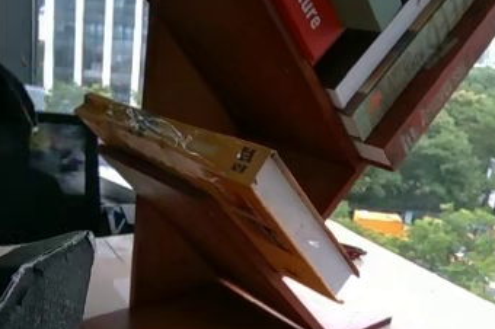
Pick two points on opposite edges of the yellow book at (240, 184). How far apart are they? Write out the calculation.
Physical size ≈ 19.7 cm
Edge pixels: (133, 106), (356, 270)
Apparent size = sqrt((356 - 133)^2 + (270 - 106)^2) = 277 px
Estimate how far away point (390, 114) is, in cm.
40.1
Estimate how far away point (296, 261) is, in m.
0.392
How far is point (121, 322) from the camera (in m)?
0.540
